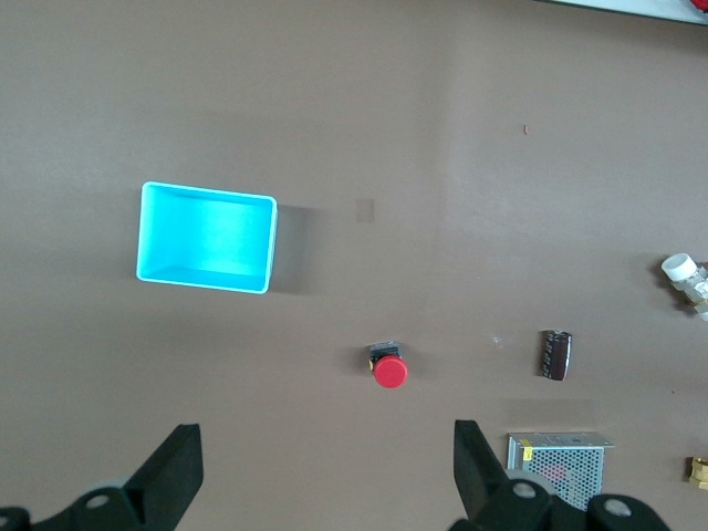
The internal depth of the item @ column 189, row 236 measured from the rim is 69 millimetres.
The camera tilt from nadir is 7 deg.
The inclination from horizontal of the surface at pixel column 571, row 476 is 1 deg.
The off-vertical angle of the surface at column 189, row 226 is 85 deg.
